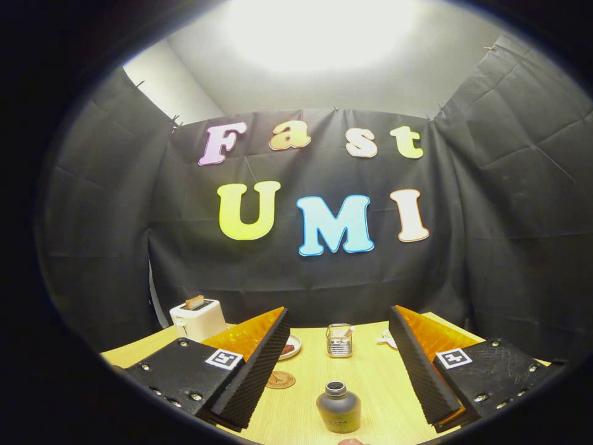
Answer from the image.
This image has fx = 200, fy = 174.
Order the wooden table at 372,377 and pixel 458,246 by distance to the camera: which is closest? wooden table at 372,377
distance from the wooden table at 372,377 to pixel 365,186, in cm? 84
Looking at this photo, what's the depth of pixel 330,265, in cm? 81
